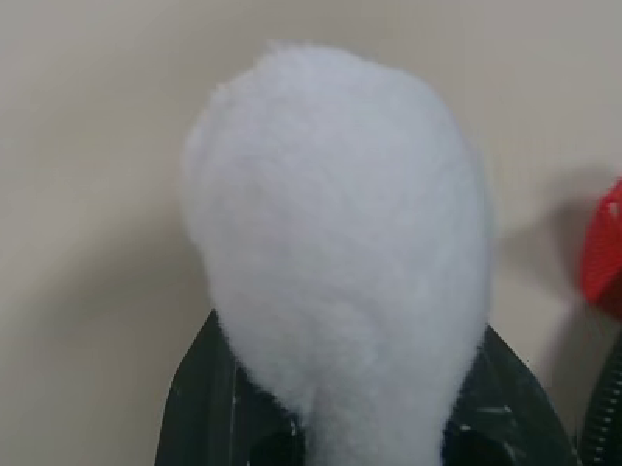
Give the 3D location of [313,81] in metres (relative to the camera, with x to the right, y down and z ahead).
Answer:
(0.000, -0.016, 0.065)

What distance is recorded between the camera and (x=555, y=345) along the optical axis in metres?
0.123

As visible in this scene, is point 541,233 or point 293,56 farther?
point 541,233

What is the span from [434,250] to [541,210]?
0.080 meters

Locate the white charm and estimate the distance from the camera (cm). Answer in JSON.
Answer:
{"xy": [331, 277], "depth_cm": 5.9}

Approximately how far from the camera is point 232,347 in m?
0.068

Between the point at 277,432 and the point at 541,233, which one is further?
the point at 541,233

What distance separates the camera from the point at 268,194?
61 millimetres

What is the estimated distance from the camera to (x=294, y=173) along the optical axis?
0.060 meters

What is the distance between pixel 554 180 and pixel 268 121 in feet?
0.301

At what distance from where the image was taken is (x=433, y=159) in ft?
0.210

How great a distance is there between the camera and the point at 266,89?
6.7 centimetres

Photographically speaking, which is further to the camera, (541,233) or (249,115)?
(541,233)

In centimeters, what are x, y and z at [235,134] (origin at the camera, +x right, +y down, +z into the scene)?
(-0.8, -1.1, 6.5)

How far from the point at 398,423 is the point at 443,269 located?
0.016 metres

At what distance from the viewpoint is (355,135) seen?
0.061 metres

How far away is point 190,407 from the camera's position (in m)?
0.064
